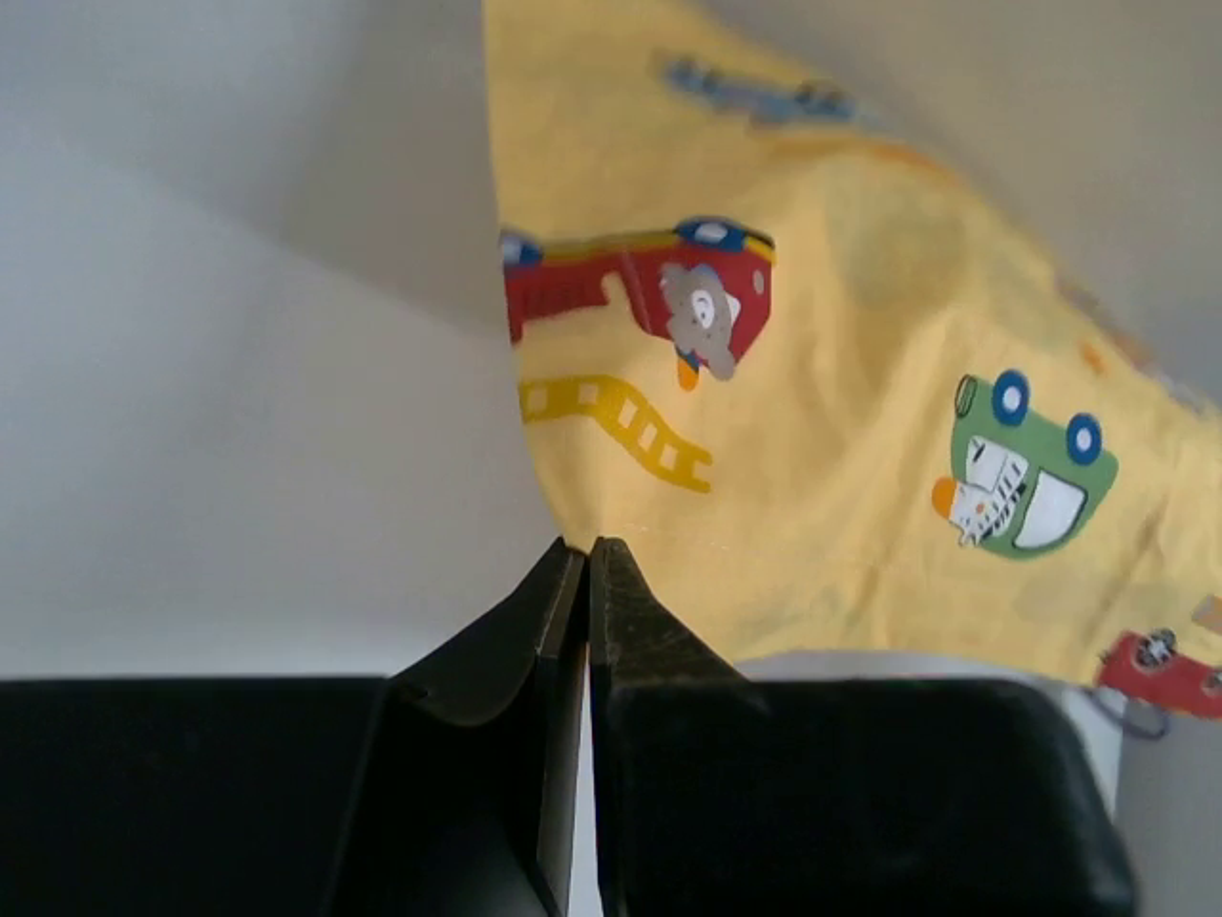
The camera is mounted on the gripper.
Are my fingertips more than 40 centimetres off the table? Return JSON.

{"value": false}

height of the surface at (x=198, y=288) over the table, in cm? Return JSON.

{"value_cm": 0.0}

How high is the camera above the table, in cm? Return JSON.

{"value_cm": 37.1}

